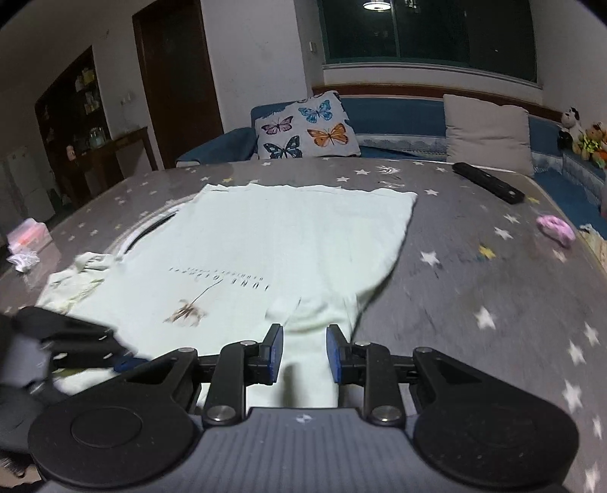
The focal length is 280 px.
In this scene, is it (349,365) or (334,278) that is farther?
(334,278)

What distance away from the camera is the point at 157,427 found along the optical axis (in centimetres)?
4.6

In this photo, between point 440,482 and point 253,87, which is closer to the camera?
point 440,482

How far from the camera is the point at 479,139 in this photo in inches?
51.64

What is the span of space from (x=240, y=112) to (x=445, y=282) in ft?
7.455

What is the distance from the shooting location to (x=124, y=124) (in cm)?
240.5

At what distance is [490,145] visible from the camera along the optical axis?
50.72 inches

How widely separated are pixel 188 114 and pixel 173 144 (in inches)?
15.31

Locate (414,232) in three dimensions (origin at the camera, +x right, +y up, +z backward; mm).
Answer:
(133, 36, -319)

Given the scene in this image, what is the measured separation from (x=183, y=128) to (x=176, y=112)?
191 millimetres

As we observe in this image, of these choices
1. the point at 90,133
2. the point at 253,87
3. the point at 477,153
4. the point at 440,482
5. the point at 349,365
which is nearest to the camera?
the point at 440,482

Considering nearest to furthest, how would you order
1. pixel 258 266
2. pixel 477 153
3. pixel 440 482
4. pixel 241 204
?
pixel 440 482 < pixel 258 266 < pixel 241 204 < pixel 477 153

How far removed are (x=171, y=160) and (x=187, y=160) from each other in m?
1.389

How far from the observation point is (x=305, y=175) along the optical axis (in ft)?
1.696

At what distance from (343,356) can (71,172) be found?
10.221 ft

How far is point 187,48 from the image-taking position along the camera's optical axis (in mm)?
1842

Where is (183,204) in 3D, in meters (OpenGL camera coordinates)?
(-0.231, 0.111, -0.498)

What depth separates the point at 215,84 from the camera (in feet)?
6.313

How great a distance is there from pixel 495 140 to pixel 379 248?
63.39 inches

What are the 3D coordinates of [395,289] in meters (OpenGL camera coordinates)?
(0.084, -0.025, -0.247)

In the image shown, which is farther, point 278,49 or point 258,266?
point 278,49

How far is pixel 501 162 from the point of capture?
4.166 feet

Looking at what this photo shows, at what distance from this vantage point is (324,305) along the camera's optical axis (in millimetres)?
222
